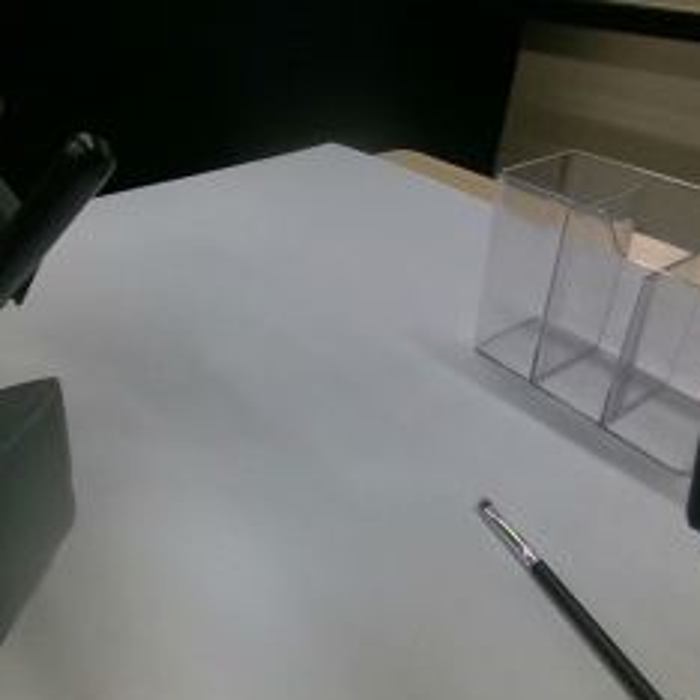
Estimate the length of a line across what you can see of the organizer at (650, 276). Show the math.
Real size ≈ 11.2 cm
Edges: (574, 406), (682, 183)
Size in the image = √((682 − 574)² + (406 − 183)²) = 248 px
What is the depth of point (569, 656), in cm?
21.2
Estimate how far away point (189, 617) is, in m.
0.224
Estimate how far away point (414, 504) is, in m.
0.267
